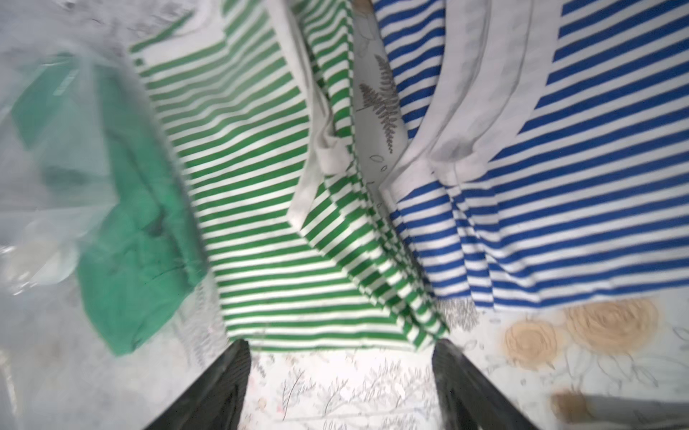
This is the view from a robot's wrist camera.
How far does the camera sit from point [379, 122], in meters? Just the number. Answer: 0.167
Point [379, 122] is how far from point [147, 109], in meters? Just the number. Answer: 0.232
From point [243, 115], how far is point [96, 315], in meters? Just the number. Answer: 0.263
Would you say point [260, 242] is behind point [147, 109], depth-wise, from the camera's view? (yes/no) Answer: No
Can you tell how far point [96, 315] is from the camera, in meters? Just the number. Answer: 0.258
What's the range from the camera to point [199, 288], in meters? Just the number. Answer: 0.243
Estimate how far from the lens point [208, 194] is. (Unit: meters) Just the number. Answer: 0.222
